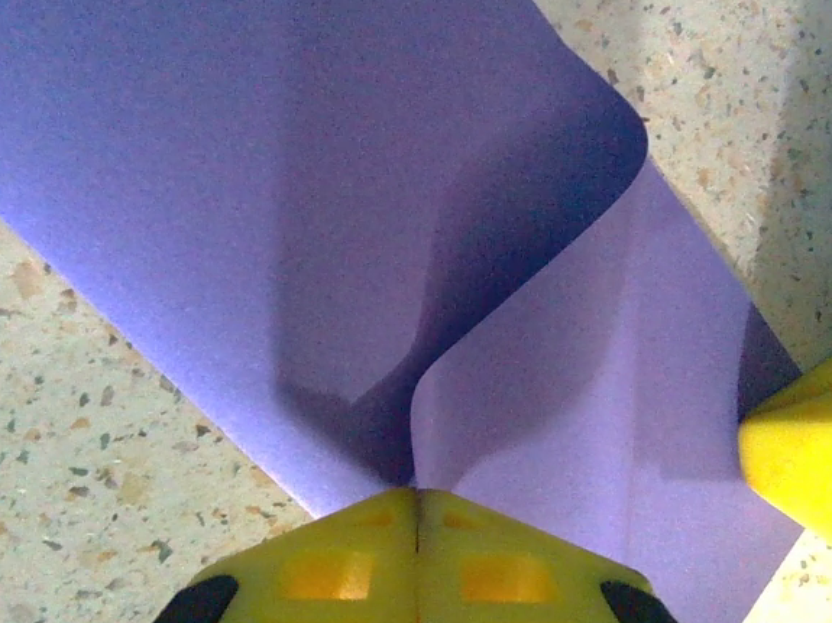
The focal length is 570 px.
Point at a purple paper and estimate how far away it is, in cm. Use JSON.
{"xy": [298, 174], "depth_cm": 9.3}
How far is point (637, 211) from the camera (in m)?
0.112
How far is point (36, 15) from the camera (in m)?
0.081
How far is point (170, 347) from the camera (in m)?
0.089
